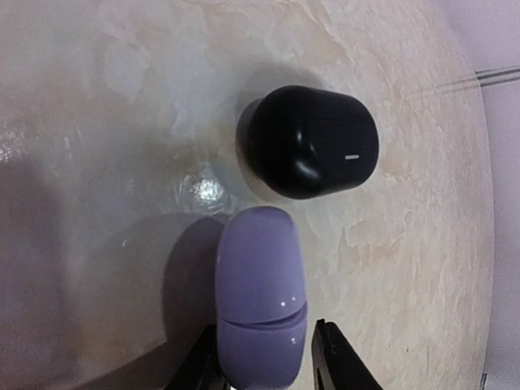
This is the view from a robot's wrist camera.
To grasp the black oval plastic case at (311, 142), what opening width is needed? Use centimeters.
Around 3.8 cm, I'd say.
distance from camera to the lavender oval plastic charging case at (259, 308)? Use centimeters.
It's 7.2 cm away.
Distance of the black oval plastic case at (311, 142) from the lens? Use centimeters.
10.4 cm, roughly.
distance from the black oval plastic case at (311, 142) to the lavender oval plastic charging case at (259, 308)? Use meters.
They're about 0.053 m apart.
